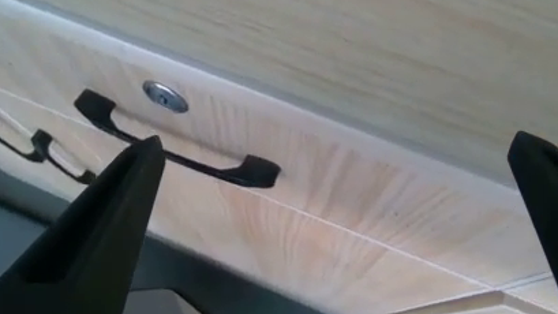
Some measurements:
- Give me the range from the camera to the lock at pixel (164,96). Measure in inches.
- 8.7in.
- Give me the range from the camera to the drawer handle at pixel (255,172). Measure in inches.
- 9.7in.
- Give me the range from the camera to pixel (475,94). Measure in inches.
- 7.5in.
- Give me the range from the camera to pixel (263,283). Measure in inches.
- 37.5in.
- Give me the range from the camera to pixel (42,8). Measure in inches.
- 7.9in.
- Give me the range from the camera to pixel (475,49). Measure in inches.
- 7.8in.
